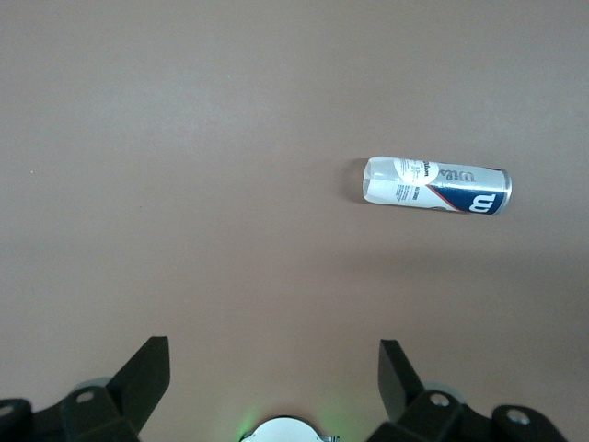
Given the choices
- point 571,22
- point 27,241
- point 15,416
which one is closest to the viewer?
point 15,416

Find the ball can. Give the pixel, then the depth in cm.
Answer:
[435,186], 53.9 cm

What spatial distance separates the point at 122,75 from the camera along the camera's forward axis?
0.585m

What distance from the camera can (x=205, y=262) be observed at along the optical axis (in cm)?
64.8

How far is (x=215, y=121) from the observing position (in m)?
0.597

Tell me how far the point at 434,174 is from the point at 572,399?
543mm

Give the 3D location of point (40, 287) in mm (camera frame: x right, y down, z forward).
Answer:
(-484, 118, 665)

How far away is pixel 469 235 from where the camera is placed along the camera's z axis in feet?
2.060

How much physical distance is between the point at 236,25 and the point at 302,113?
17.3cm

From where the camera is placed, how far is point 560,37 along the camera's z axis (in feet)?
1.838

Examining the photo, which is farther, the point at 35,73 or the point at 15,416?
the point at 35,73

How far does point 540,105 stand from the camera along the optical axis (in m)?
0.581

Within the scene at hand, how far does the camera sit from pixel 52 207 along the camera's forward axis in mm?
633

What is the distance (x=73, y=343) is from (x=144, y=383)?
0.700m

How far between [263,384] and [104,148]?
0.525 m

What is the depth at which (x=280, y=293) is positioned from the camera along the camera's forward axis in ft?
2.156

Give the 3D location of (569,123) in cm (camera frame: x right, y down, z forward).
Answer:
(45.1, -16.8, 58.6)
